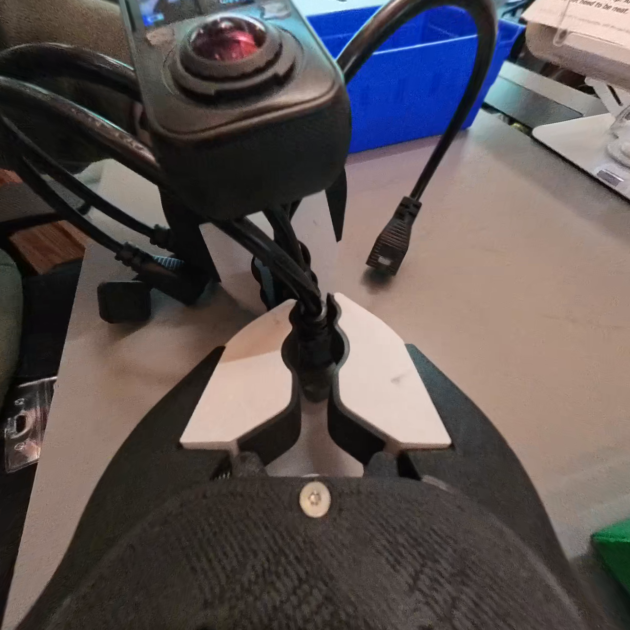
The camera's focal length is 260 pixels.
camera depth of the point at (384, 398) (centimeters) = 7.5
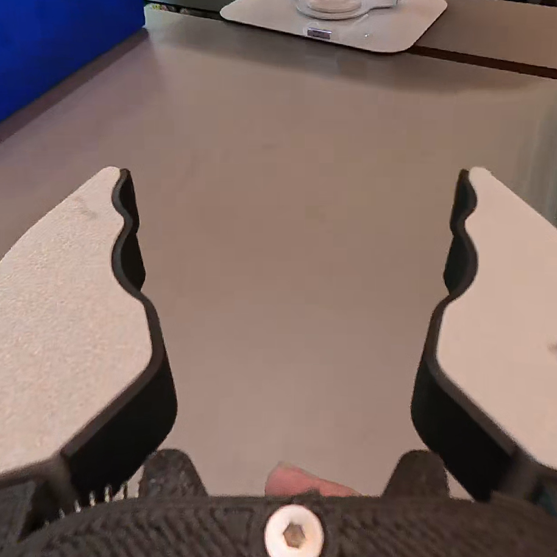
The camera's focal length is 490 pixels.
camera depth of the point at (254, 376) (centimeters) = 24.2
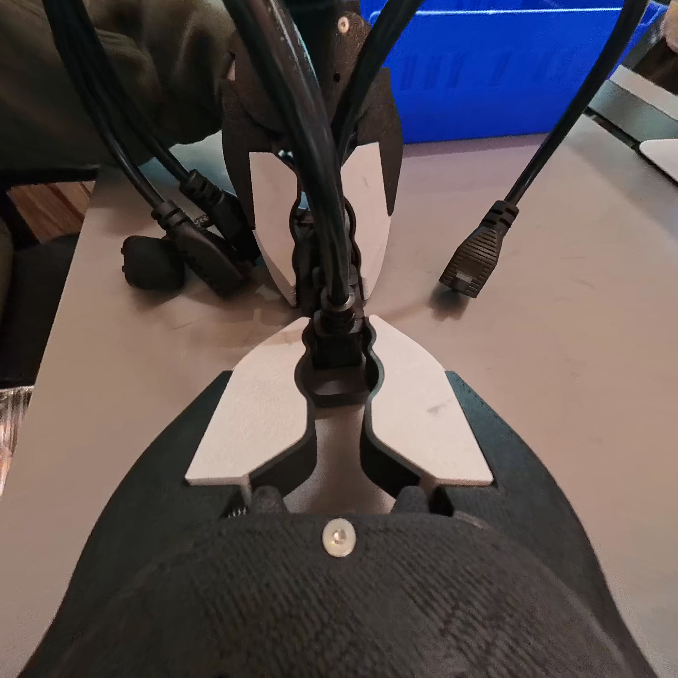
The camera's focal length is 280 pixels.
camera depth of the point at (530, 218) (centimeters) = 26.5
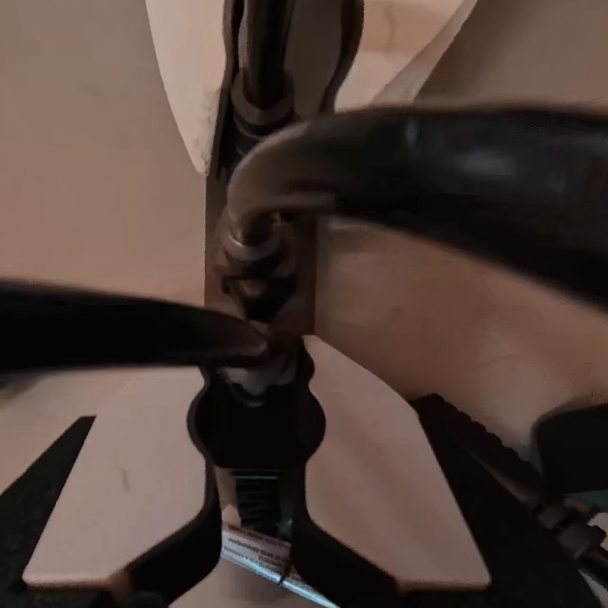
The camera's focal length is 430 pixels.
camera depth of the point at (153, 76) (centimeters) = 18.3
